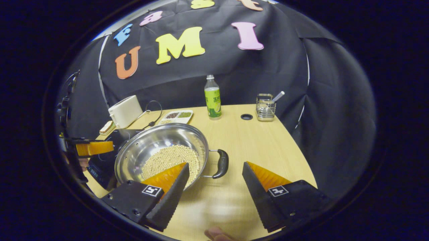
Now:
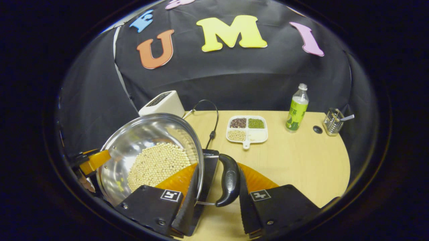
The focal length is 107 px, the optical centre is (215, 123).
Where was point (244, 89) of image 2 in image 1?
[187, 91]
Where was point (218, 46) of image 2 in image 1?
[167, 59]
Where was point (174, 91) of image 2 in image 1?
[134, 96]
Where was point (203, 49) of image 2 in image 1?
[157, 62]
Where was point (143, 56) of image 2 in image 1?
[118, 68]
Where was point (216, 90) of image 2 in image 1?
[166, 94]
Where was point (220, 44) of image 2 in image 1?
[169, 57]
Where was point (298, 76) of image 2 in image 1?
[235, 73]
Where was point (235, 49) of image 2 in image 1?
[180, 59]
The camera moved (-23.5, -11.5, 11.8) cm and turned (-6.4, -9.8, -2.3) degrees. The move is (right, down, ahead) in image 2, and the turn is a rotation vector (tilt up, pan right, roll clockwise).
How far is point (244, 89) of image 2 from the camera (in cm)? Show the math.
In image 1: (187, 91)
Lens distortion: too large to triangulate
Depth by eye ≈ 59.1 cm
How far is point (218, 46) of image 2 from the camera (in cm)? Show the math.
In image 1: (167, 59)
Lens distortion: too large to triangulate
Depth by eye ≈ 45.2 cm
